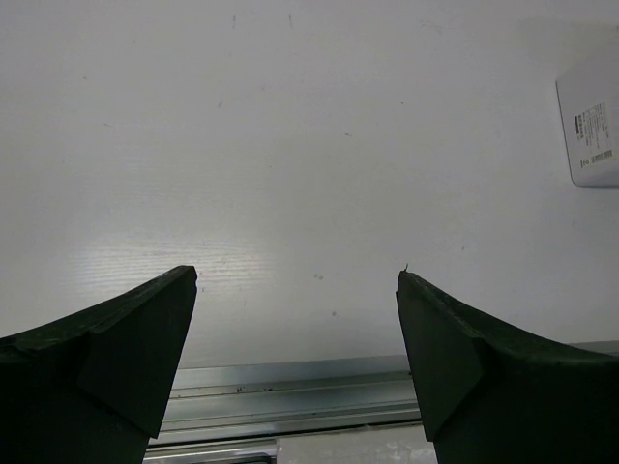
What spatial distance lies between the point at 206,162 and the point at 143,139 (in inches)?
2.68

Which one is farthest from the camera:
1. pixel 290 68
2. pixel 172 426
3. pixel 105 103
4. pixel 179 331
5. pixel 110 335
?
pixel 290 68

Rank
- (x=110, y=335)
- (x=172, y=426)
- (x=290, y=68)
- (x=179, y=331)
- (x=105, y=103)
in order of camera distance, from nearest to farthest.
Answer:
(x=110, y=335) < (x=179, y=331) < (x=172, y=426) < (x=105, y=103) < (x=290, y=68)

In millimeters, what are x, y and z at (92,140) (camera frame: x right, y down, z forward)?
(-220, -96, 381)

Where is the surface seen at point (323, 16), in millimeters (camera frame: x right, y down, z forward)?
(16, -255, 440)

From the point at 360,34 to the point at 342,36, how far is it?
0.021 metres

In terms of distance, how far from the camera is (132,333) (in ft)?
0.318

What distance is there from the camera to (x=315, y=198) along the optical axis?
1.320 ft

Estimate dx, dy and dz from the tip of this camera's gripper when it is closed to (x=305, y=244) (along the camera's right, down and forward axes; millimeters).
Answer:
(1, -8, 243)

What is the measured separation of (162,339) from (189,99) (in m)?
0.345

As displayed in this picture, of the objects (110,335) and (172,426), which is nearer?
(110,335)

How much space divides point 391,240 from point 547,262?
186 millimetres

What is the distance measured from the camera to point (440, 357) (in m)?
0.100

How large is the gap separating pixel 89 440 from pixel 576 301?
491mm

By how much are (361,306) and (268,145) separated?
19.6 centimetres

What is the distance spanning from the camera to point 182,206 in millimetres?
382

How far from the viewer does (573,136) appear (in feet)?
1.457

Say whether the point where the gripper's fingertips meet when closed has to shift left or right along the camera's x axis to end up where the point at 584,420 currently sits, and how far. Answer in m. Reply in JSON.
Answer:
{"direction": "right", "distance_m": 0.045}

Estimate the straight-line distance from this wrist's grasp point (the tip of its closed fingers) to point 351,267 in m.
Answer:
0.251

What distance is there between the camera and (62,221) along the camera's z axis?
36.4 centimetres

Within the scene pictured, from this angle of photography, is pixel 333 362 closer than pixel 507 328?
No

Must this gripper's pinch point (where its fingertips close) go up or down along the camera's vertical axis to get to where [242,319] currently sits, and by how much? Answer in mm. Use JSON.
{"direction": "down", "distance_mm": 66}

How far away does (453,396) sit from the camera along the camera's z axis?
91 millimetres

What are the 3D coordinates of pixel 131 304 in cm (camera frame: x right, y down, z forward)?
(-4.8, 1.9, 10.1)

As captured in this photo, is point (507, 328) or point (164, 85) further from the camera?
point (164, 85)

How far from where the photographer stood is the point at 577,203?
17.52 inches

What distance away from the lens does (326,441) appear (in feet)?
1.180
